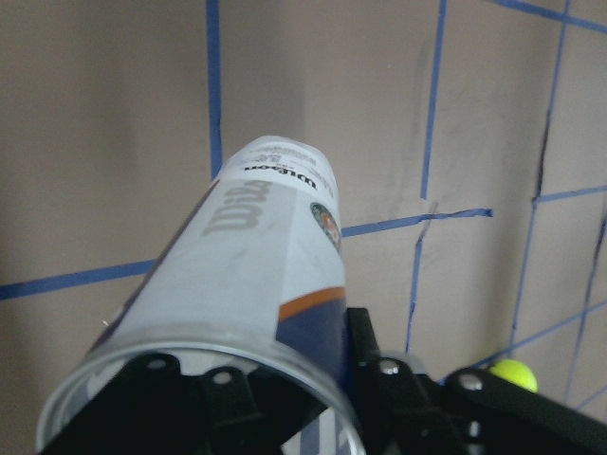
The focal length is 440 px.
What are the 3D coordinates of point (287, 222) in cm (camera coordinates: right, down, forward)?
(-0.9, -0.1, 16.4)

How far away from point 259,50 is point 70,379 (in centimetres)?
27.5

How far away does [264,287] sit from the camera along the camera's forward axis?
0.13m

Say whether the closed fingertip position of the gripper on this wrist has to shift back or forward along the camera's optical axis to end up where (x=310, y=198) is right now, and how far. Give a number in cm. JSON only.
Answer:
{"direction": "forward", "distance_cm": 2.9}

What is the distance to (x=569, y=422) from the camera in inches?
3.60

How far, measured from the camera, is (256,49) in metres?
0.33

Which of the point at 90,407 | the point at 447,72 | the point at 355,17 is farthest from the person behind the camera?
the point at 447,72

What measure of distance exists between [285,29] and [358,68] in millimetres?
79

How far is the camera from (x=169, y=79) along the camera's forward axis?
300 mm

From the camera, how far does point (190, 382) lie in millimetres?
106

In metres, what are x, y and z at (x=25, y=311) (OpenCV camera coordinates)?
(-0.188, 0.056, 0.290)

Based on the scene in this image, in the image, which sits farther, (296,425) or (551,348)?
(551,348)

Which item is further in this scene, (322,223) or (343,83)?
(343,83)

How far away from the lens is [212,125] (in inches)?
12.85

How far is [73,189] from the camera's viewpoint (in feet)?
0.94

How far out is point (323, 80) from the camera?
37.0 centimetres

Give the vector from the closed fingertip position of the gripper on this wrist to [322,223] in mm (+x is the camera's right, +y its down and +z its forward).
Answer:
(-7, -40, 18)

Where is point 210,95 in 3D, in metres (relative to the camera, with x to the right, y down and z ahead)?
(-0.073, -0.094, 0.319)

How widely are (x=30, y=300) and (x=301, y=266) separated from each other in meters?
0.23

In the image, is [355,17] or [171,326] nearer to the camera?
[171,326]

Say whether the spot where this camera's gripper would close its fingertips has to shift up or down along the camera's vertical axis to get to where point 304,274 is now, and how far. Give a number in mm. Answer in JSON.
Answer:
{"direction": "up", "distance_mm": 23}

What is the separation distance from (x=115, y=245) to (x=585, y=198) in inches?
27.74

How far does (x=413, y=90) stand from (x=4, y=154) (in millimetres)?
340

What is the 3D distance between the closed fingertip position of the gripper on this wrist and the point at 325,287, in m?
0.02

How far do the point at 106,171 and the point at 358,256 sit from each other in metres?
0.25

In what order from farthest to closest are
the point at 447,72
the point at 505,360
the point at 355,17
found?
the point at 505,360
the point at 447,72
the point at 355,17

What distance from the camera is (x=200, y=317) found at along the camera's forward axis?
4.59 inches
